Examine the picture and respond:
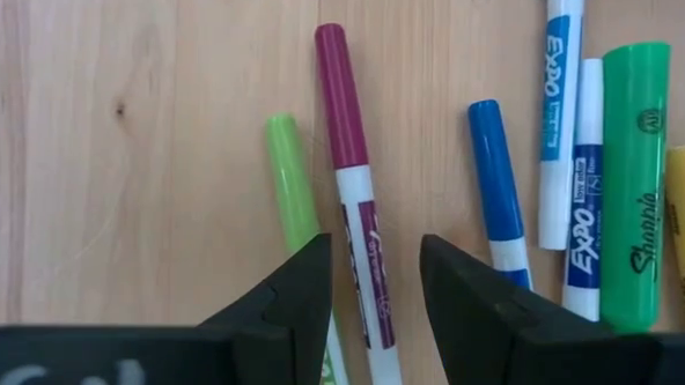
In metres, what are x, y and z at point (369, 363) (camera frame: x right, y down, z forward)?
(0.009, 0.055, 0.118)

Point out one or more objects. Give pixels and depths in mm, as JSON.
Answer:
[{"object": "magenta cap", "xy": [341, 100], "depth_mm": 120}, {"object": "lime green marker", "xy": [293, 189], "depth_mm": 117}, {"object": "green highlighter", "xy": [636, 174], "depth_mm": 122}]

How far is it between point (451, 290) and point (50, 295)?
120 millimetres

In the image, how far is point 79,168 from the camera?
0.378ft

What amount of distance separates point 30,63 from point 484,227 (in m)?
0.156

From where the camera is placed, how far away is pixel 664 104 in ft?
0.400

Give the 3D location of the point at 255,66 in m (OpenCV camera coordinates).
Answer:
(-0.029, -0.042, 0.124)

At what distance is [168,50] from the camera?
0.119 m

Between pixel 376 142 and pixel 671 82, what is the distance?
114 millimetres

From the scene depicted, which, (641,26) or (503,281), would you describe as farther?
(641,26)

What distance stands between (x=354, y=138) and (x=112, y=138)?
7.6cm

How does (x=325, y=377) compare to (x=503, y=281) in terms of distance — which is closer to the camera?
(x=503, y=281)

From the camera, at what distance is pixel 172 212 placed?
0.118 m

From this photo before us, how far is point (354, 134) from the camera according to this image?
12.0cm

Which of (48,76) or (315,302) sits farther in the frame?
(48,76)

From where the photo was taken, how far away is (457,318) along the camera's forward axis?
77 mm

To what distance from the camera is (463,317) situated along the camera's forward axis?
0.075m

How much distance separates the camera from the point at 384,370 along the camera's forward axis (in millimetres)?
115
